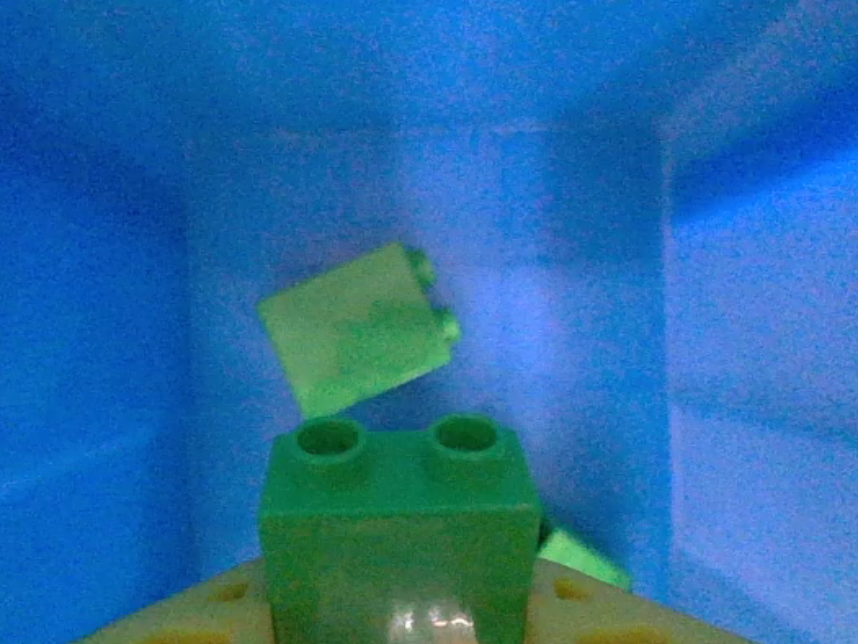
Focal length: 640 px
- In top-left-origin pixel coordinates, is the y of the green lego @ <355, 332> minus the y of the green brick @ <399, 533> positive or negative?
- negative
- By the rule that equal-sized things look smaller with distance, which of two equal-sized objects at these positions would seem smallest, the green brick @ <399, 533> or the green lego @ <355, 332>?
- the green lego
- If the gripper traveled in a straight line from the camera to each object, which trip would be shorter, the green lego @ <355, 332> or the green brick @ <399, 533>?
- the green brick
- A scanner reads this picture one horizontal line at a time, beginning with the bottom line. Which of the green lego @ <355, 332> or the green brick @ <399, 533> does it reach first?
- the green brick
